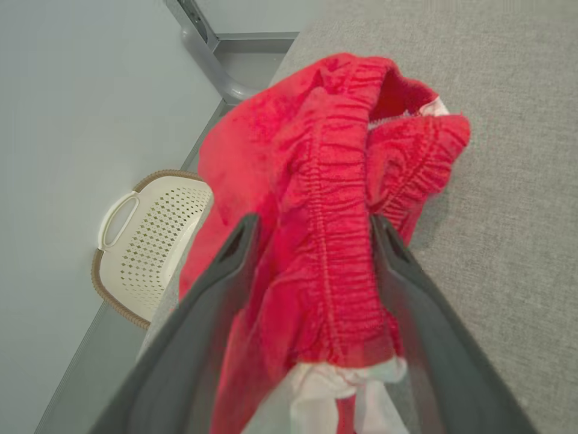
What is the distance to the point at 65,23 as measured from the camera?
40.4 centimetres

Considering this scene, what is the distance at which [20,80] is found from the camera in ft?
1.274

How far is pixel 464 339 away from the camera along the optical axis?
6.1 centimetres

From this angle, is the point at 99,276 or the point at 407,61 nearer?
the point at 407,61

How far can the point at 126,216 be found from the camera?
0.582 m

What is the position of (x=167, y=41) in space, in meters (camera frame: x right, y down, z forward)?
(-0.221, -0.320, 0.530)

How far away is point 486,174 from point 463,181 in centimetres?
1.4

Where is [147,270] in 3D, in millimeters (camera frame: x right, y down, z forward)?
(-293, 110, 626)

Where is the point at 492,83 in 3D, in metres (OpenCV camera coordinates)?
(0.138, -0.091, 0.185)

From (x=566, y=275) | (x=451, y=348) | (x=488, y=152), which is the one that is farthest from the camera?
(x=488, y=152)

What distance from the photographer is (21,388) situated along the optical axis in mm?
506

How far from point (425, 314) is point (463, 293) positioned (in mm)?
101

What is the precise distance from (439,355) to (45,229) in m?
0.588

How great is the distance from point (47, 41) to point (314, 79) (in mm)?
469

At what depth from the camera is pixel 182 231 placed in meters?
0.650

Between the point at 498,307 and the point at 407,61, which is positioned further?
the point at 407,61

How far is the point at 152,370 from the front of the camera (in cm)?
6.0

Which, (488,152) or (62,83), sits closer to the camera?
(488,152)

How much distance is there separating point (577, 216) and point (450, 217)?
6.2 centimetres

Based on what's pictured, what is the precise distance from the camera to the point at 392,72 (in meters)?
0.128

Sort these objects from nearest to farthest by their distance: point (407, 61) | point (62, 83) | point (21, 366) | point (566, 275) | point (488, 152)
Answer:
point (566, 275) < point (488, 152) < point (407, 61) < point (62, 83) < point (21, 366)

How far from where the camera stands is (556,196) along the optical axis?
0.482 ft

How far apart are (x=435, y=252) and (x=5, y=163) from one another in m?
0.539
